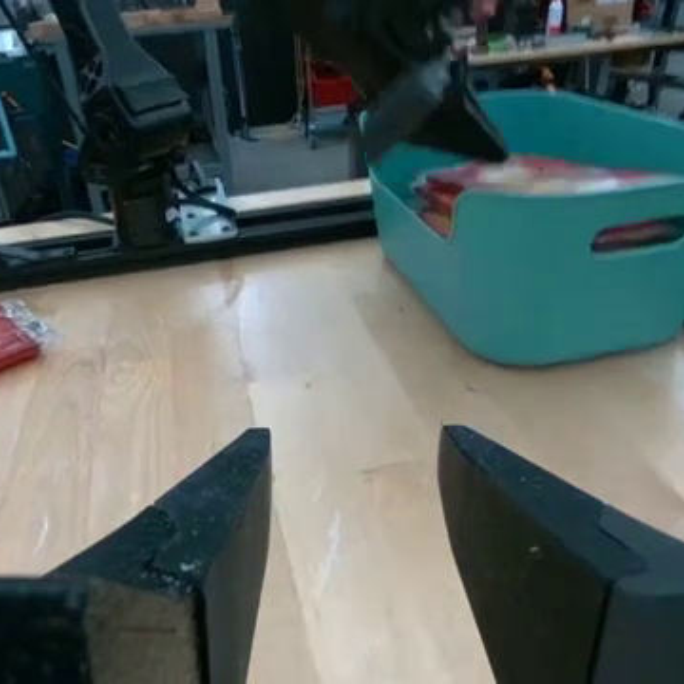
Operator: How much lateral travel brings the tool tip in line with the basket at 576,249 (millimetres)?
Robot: 140 millimetres to the right, roughly.
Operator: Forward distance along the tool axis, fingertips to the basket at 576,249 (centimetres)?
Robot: Something like 22.9 centimetres.
